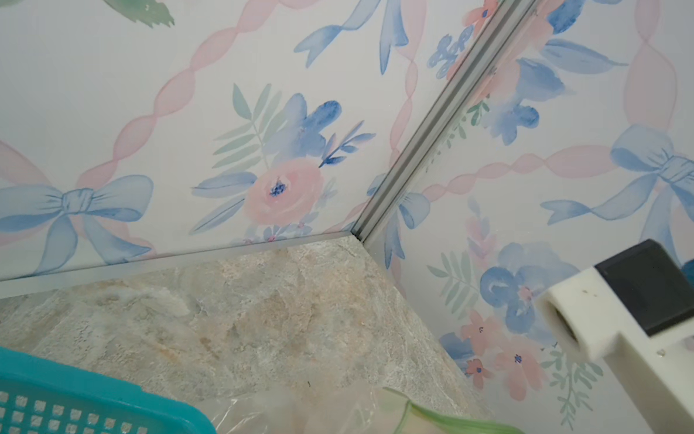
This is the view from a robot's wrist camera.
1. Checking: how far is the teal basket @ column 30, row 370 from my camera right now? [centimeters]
22.1
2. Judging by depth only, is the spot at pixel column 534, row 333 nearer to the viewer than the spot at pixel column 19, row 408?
No.
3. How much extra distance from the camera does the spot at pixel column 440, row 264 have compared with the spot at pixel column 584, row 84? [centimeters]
14.3
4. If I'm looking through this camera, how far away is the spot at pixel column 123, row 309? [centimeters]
39.6
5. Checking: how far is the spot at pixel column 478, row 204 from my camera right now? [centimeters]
65.9
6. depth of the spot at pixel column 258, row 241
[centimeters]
61.5
